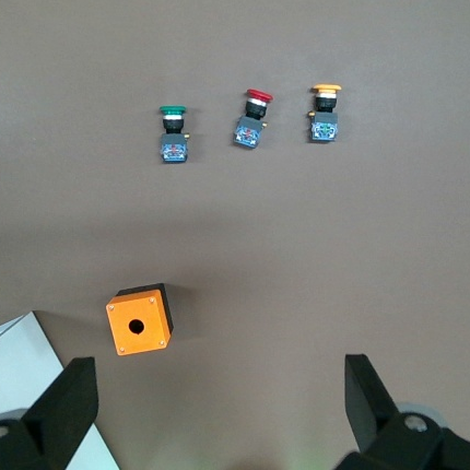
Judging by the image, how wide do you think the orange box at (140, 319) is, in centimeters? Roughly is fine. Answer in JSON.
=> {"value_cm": 8}
